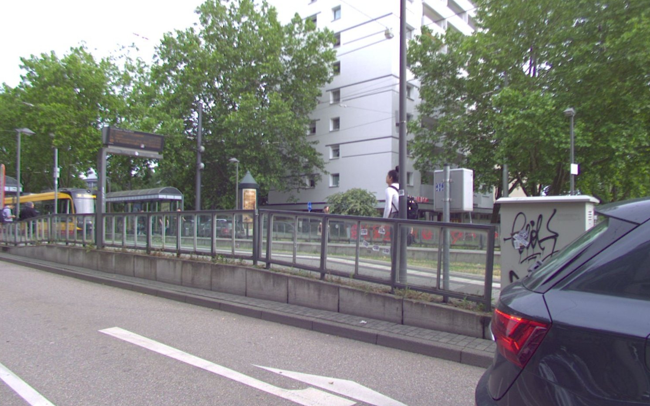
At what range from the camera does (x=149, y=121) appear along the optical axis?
3506cm

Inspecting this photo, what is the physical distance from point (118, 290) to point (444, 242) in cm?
691

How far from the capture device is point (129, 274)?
983cm

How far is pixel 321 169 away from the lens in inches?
1623

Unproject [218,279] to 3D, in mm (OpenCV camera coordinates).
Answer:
(-1897, 1329, 7701)

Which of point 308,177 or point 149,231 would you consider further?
point 308,177

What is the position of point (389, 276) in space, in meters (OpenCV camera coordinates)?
(0.96, 1.05, 6.40)

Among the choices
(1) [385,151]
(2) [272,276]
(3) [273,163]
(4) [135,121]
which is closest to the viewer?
(2) [272,276]

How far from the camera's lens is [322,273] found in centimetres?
654

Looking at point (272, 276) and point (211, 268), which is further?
point (211, 268)

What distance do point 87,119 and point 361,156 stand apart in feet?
86.3

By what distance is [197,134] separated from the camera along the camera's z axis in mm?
41046

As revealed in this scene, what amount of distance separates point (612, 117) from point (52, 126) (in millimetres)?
44786

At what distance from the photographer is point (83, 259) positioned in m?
11.6

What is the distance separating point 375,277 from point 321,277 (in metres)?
0.84

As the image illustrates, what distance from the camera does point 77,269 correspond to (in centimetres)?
1164

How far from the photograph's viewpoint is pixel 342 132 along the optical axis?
43.2 m

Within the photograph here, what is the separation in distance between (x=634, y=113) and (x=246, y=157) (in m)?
28.4

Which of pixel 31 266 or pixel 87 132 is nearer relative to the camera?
pixel 31 266

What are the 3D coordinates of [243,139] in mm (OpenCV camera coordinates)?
(-6600, -4966, 35102)

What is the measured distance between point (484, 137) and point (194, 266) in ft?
110

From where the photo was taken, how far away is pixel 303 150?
44198 mm

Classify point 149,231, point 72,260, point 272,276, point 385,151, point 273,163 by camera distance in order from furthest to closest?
point 385,151 → point 273,163 → point 72,260 → point 149,231 → point 272,276
